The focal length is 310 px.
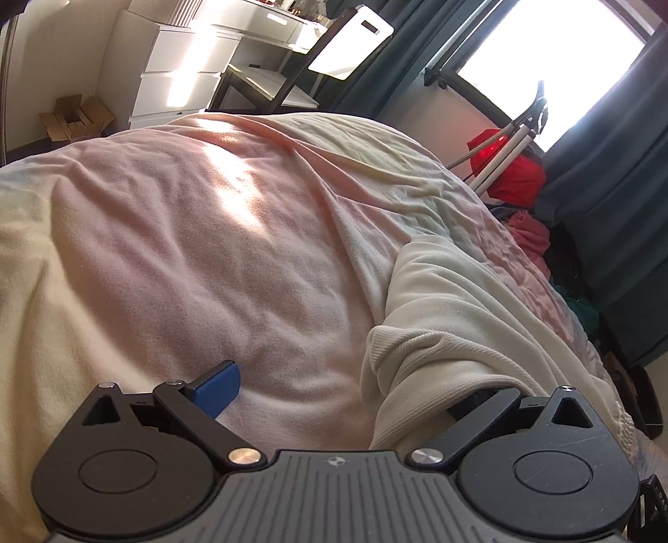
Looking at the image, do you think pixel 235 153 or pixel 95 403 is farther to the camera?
pixel 235 153

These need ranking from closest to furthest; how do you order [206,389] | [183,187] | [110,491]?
[110,491], [206,389], [183,187]

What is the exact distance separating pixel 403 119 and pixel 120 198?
182.2 cm

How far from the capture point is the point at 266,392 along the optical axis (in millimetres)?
162

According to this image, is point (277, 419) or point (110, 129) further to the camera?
point (110, 129)

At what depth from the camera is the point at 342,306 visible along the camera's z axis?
0.227 meters

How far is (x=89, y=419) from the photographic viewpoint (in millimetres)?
64

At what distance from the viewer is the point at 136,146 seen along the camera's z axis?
0.638 feet

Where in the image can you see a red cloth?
[512,167]

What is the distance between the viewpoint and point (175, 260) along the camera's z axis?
0.168m

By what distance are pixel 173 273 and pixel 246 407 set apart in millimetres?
87

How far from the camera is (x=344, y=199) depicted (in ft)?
1.017

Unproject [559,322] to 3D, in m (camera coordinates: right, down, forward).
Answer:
(0.467, 0.074, 0.530)

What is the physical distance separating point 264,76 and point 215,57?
47.0 centimetres

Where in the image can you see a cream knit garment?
[442,301]

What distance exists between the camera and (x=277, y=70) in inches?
60.45

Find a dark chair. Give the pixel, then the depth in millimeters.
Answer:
(267,84), 1184 millimeters

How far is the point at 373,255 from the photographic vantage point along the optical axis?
0.907 feet

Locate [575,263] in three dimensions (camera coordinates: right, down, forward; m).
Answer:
(1.125, -0.114, 1.151)

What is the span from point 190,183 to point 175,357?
13.5 centimetres
